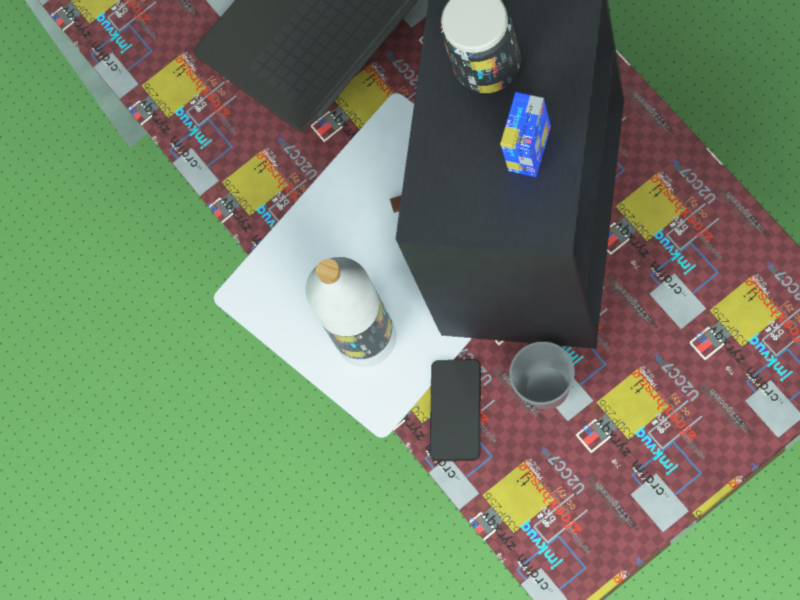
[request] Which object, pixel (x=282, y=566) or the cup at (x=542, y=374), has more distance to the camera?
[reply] pixel (x=282, y=566)
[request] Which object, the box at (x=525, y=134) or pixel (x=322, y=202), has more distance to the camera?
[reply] pixel (x=322, y=202)
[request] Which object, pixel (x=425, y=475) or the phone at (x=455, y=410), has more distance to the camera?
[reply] pixel (x=425, y=475)
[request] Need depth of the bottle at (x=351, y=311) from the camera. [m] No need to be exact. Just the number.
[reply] 3.2
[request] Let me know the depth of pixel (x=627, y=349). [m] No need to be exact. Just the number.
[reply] 3.4
